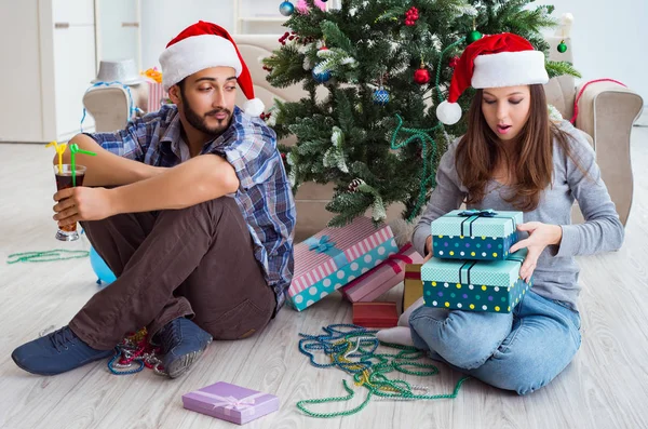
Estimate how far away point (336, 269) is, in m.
2.69
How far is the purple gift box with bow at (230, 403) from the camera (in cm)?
188.0
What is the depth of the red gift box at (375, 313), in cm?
251.2
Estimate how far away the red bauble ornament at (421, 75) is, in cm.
259.6
